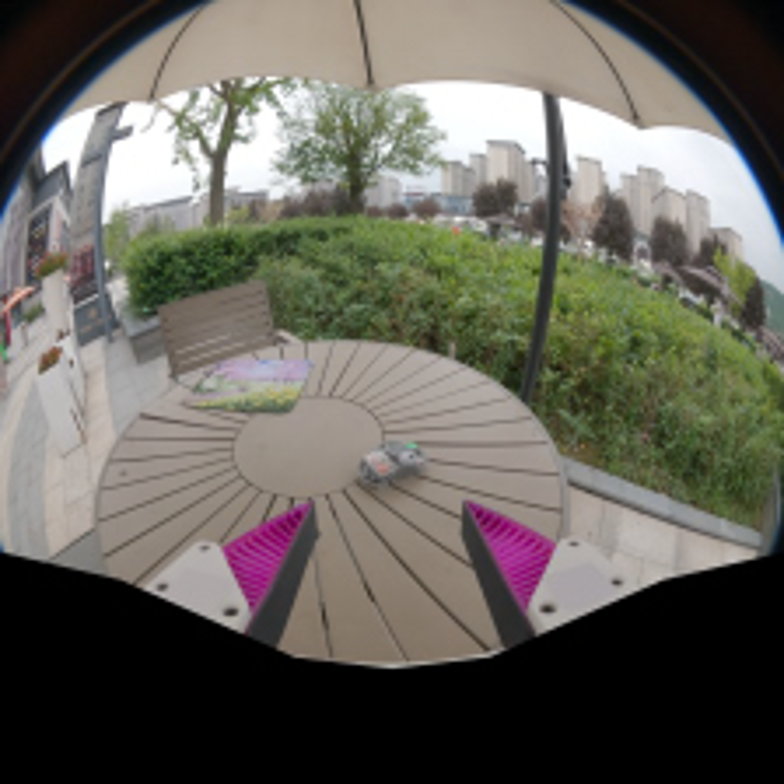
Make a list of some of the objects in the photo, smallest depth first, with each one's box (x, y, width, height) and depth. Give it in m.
gray toy car: [357, 441, 70, 45], 0.423 m
colorful magazine: [186, 360, 126, 53], 0.619 m
brown wooden chair: [158, 280, 140, 102], 1.041 m

